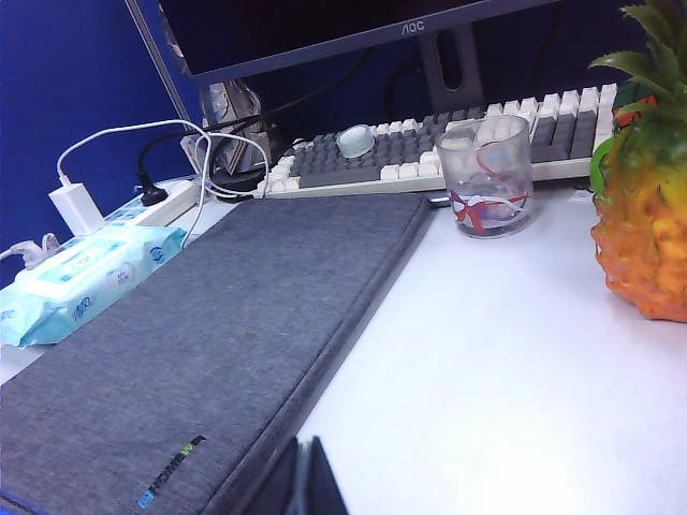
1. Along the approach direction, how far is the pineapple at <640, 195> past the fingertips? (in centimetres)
19.5
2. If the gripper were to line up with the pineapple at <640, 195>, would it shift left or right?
right
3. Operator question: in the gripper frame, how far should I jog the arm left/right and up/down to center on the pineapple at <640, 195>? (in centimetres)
right: 16.9, down: 3.4
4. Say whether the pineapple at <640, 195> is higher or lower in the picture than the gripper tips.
higher
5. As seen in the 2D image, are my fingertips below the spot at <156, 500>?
no
